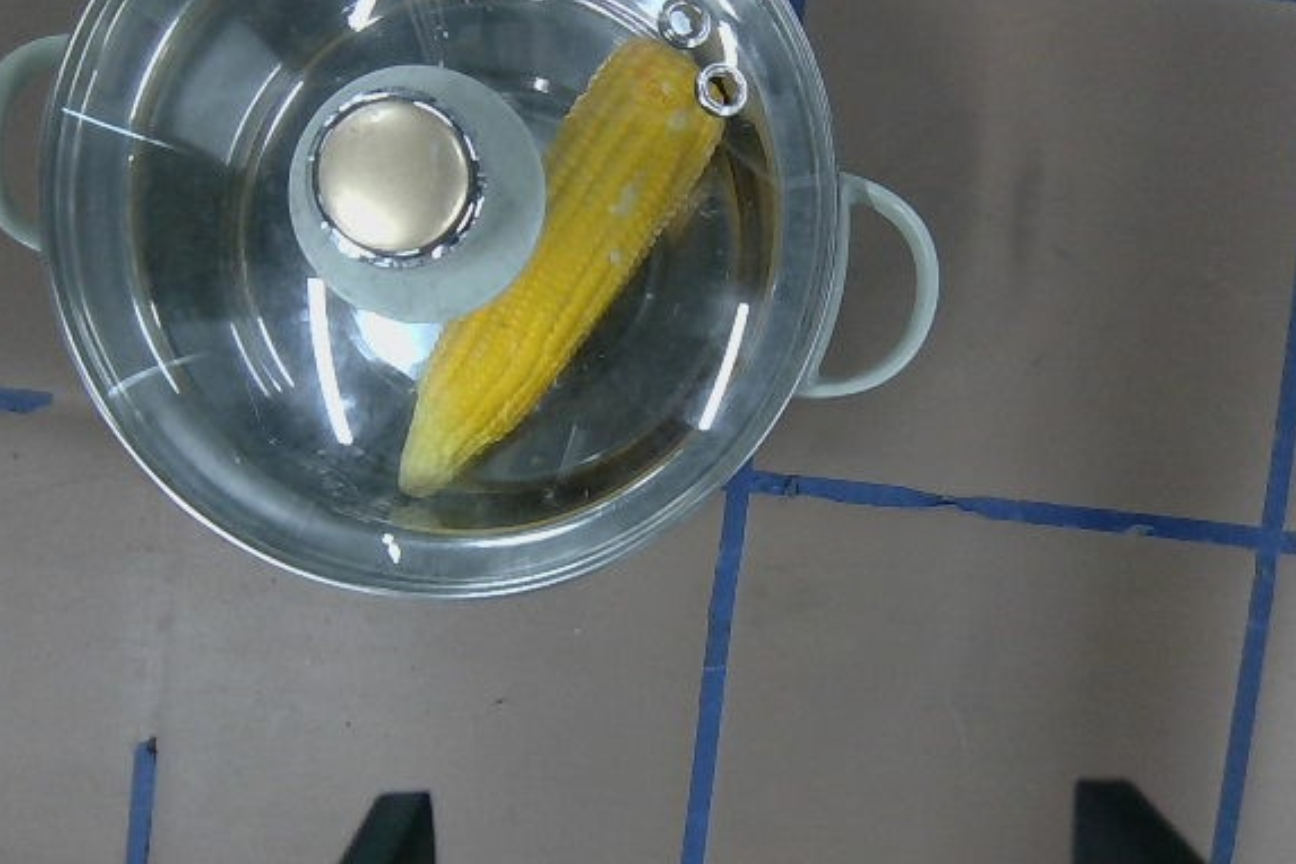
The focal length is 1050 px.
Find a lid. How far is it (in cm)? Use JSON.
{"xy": [372, 288], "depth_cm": 28.4}
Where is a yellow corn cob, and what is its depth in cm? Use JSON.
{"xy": [636, 141], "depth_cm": 35.9}
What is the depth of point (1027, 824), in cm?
47.1
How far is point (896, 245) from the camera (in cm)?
45.5
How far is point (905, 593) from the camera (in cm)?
46.5
